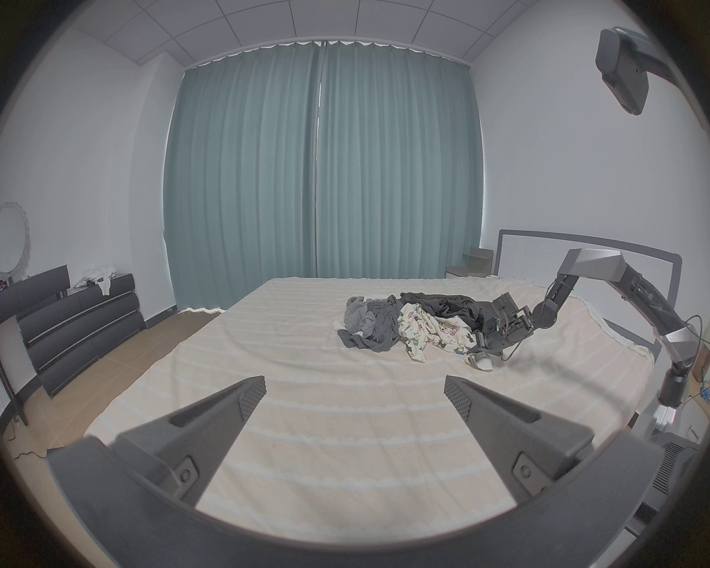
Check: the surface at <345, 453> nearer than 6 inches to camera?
Nope.

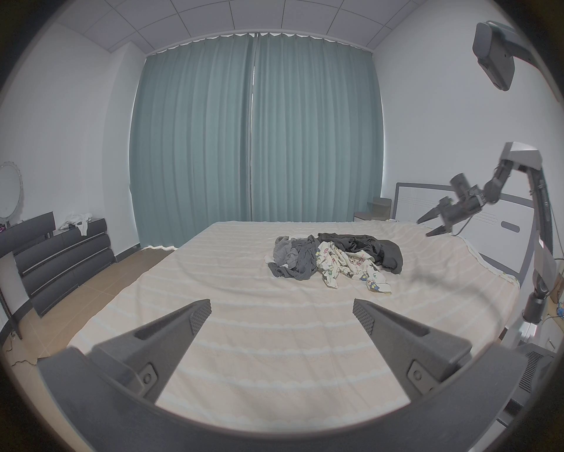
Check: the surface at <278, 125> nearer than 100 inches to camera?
Yep.

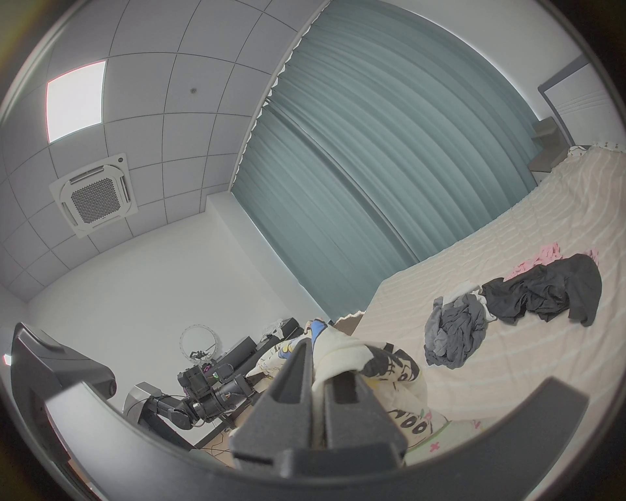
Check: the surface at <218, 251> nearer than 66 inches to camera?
Nope.

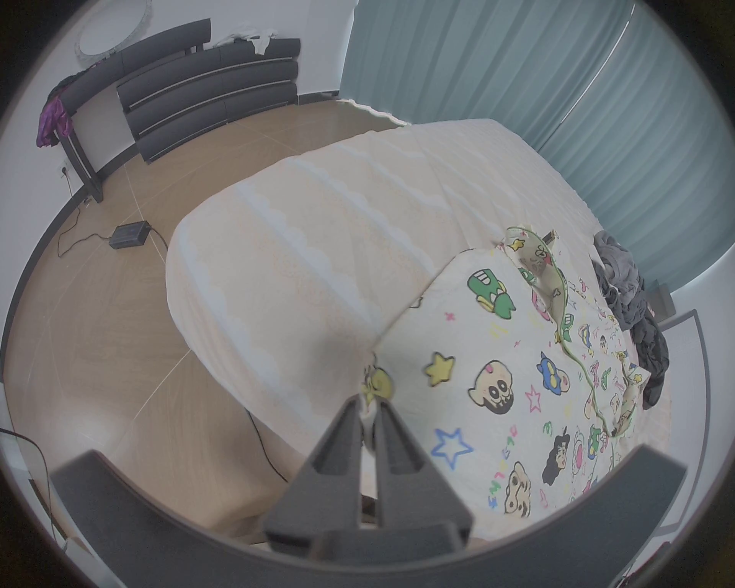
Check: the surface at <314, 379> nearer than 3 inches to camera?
Nope.

